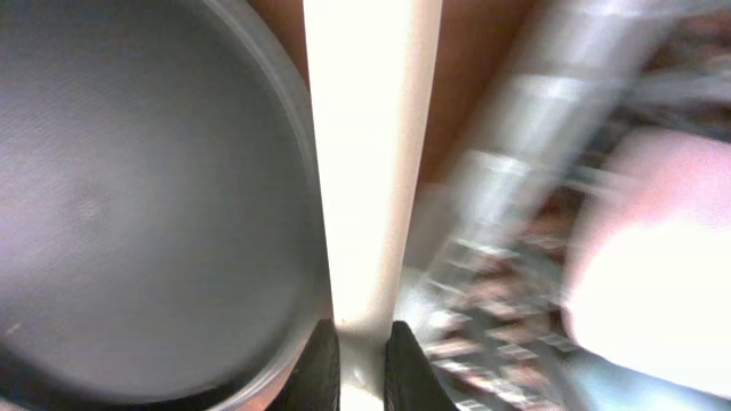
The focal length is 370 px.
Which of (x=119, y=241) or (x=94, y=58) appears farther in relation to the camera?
(x=119, y=241)

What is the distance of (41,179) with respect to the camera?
0.885 ft

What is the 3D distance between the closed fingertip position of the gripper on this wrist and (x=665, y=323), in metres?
0.134

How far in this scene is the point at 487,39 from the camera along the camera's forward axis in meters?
0.230

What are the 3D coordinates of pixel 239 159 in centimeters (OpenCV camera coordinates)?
(-8.5, -3.1, 25.6)

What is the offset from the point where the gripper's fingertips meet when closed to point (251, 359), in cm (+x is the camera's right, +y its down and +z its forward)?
(-8.6, 8.6, 19.3)

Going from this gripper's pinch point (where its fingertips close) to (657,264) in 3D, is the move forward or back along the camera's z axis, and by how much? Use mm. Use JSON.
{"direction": "forward", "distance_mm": 50}

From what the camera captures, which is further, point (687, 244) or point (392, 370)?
point (687, 244)

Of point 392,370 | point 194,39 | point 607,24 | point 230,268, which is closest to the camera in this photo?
point 392,370

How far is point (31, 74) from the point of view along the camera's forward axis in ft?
0.833

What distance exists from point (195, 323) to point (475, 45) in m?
0.283

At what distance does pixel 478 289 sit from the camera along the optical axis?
0.248 metres

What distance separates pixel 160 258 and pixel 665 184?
306mm

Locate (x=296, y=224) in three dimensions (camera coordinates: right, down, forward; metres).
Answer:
(-0.046, 0.014, 0.262)

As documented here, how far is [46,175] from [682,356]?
39.2 centimetres

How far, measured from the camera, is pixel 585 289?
6.31 inches

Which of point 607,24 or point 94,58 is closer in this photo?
point 607,24

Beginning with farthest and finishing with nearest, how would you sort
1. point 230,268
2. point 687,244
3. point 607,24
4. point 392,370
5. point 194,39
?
point 230,268
point 194,39
point 607,24
point 687,244
point 392,370

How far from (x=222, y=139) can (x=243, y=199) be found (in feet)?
0.142

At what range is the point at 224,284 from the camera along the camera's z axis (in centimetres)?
27.7

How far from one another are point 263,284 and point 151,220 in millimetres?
94

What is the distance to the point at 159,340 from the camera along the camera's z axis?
29.1 centimetres

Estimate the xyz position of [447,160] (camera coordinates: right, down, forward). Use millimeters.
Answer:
(57, -29, 248)

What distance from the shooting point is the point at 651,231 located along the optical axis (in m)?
0.146

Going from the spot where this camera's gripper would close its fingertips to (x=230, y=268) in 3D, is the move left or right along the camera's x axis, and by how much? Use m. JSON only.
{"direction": "left", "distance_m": 0.097}

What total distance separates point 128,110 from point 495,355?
30.7cm

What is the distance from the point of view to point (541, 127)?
0.182m
